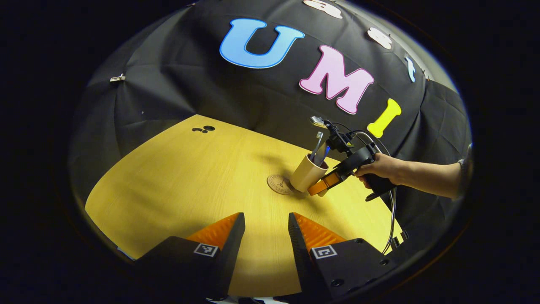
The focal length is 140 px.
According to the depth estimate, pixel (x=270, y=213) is 30.3 centimeters from the camera.
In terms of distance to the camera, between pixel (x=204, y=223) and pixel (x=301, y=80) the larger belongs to pixel (x=301, y=80).
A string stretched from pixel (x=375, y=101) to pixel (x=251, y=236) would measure 87.4 centimeters.
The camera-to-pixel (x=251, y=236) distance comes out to 22.9 centimeters.
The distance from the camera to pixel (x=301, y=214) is 33.3 centimeters.
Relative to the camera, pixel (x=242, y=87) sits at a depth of 52.0 centimeters.
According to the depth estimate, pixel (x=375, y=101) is 52.5 centimeters from the camera.
